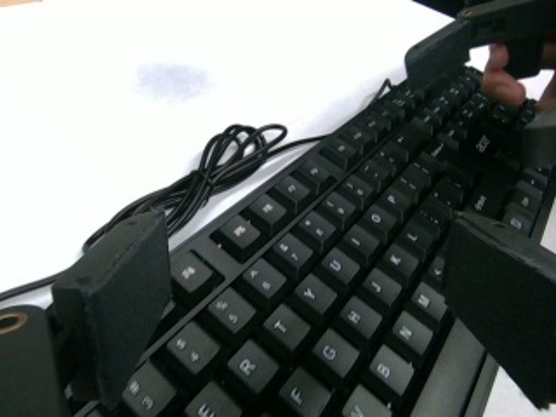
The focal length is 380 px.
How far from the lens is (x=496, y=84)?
225mm

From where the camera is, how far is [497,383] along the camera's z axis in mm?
160

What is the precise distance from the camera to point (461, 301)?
9.2 cm

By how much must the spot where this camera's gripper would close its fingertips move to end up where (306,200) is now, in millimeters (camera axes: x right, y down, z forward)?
(5, -11, 72)

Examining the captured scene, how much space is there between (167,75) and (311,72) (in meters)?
0.115

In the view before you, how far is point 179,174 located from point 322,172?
0.257 feet

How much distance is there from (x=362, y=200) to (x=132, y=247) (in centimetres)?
13.3

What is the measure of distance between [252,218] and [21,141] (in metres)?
0.138

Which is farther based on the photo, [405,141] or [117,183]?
[405,141]

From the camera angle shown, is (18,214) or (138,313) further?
(18,214)

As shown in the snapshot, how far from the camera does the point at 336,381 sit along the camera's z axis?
13.1cm

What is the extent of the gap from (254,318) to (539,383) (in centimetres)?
9.1

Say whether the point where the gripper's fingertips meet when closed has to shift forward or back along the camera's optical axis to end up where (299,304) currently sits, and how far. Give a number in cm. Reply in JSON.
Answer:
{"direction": "forward", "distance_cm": 3.4}

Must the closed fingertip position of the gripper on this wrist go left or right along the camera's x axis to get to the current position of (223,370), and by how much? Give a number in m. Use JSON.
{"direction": "left", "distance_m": 0.027}

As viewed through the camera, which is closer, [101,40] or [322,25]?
[101,40]

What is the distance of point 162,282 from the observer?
97 millimetres

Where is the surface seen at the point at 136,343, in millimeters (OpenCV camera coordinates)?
(-31, 30, 82)

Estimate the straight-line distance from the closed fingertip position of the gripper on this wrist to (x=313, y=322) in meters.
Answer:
0.049

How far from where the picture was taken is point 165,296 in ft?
0.327

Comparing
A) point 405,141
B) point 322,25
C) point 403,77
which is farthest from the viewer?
point 322,25

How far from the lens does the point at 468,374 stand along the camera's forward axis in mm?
143

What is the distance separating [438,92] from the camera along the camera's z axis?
28.9 centimetres

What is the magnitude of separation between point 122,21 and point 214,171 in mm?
203

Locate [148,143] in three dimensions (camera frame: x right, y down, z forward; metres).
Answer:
(-0.076, -0.038, 0.221)

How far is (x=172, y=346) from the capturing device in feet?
0.412

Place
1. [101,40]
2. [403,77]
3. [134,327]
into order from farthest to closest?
[403,77] → [101,40] → [134,327]

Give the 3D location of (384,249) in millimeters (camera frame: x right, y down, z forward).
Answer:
(51, 19, 180)
